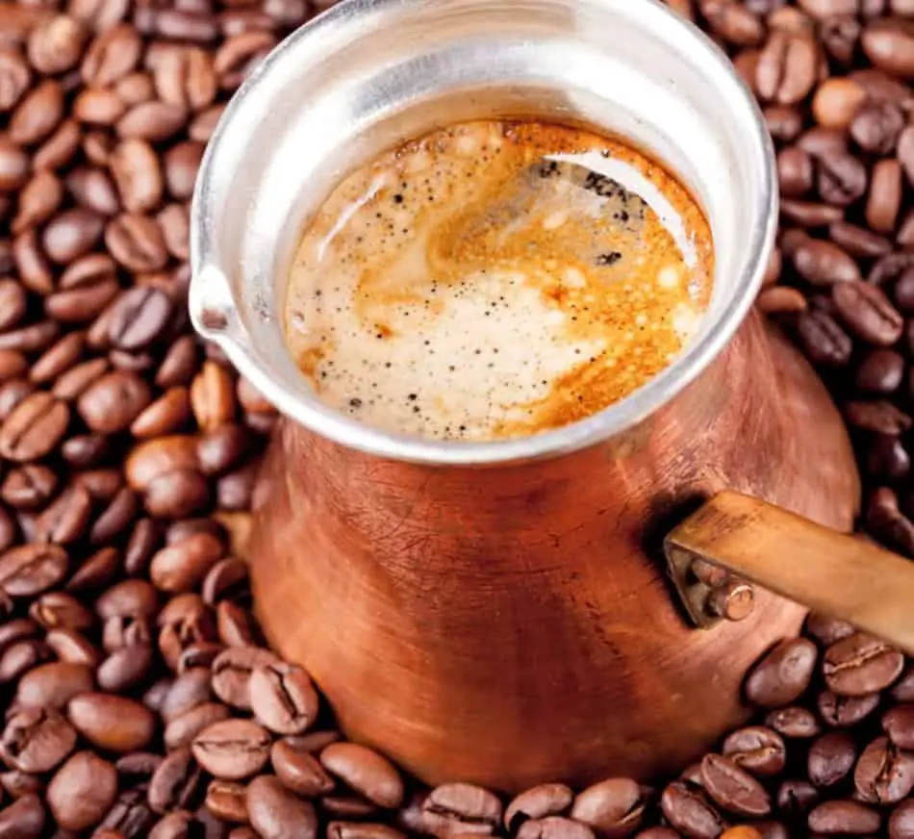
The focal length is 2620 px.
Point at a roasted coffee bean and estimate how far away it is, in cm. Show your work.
Pixel: (112, 722)
Endpoints: (66, 708), (153, 734)
Apparent span = sqrt((153 - 66)^2 + (734 - 708)^2) = 91 px
Actual span ≈ 1.1 cm
Distance from the camera = focal length * actual span / apparent span = 2620 * 1.1 / 91 = 31.7 cm
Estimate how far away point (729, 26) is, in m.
0.36
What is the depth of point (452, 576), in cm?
28.2
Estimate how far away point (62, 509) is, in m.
0.34
